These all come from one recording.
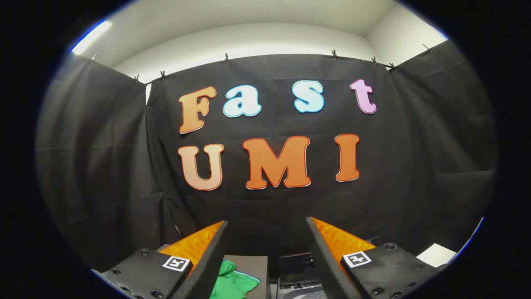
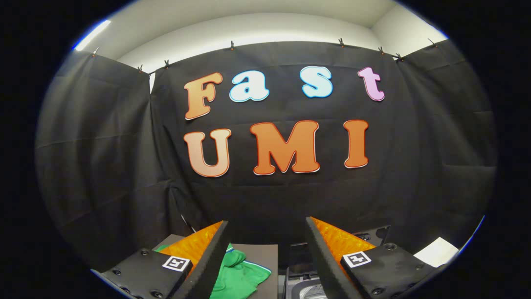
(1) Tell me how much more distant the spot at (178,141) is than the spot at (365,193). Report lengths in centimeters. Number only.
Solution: 14.1
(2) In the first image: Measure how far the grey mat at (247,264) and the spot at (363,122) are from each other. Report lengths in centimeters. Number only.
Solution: 105.1
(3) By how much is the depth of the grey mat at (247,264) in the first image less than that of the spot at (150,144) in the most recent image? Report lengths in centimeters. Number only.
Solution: 51.8
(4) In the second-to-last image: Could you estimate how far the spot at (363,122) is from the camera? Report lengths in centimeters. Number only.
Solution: 88.5
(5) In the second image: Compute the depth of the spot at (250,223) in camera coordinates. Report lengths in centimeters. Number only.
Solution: 93.3
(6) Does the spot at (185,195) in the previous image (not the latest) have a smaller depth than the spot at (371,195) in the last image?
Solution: no
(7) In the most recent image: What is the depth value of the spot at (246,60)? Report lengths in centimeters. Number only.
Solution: 91.5
